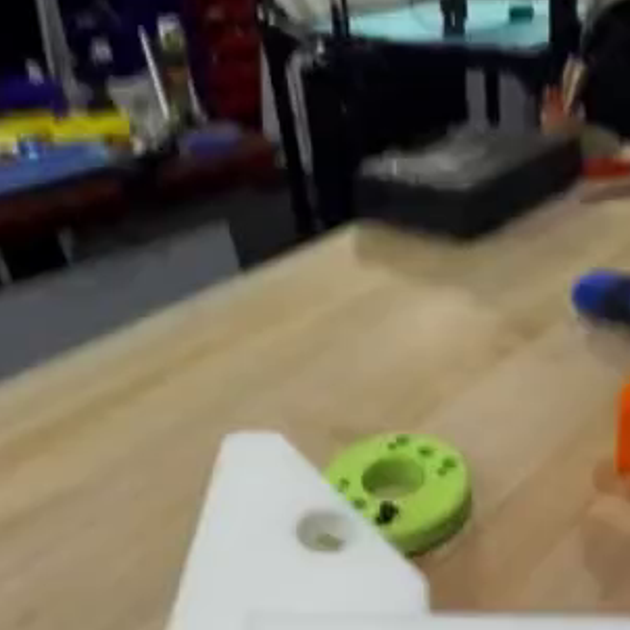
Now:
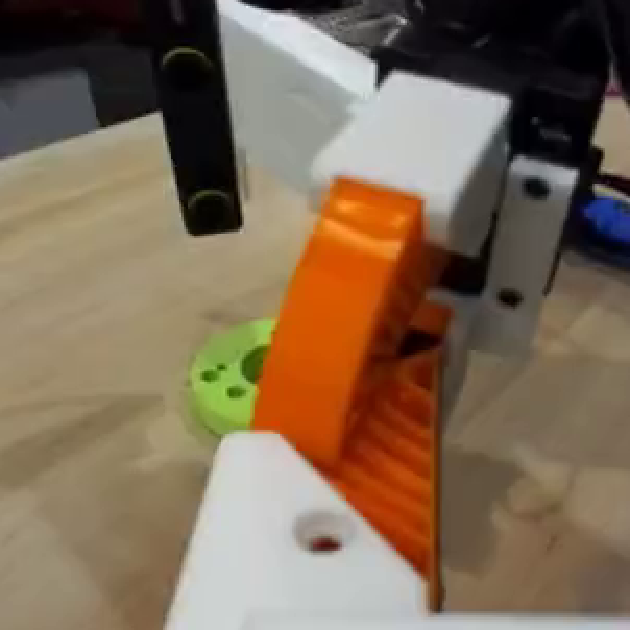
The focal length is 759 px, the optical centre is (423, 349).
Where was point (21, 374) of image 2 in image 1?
[176, 500]
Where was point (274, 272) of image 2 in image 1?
[391, 389]
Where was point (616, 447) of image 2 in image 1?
out of view
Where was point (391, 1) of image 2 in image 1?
[486, 128]
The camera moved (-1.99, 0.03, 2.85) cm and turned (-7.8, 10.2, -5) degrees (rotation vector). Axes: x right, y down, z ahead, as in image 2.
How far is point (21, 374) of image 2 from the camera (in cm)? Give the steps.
Same point in image 1: (176, 500)
Lens distortion: small
With the camera's turn undone = (176, 500) rotated by (7.8, -10.2, 5) degrees = (12, 373)
Parallax in x = 12 - 21 = -9 px, too small to triangulate
Depth by eye ~ 41.5 cm
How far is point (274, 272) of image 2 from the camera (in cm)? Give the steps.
Same point in image 1: (391, 389)
Lens distortion: small
With the camera's turn undone = (391, 389) rotated by (7.8, -10.2, 5) degrees = (254, 276)
Parallax in x = 254 - 274 = -20 px
Pixels from centre = 254 - 423 = -169 px
Depth = (focal length * move right - pixels from centre * move ahead) / parallax = (759 * (-1.99) - (-169) * 2.85) / (-20) = (-1510.41 - (-481.65)) / (-20) = -1028.76 / (-20) = 51.4 cm
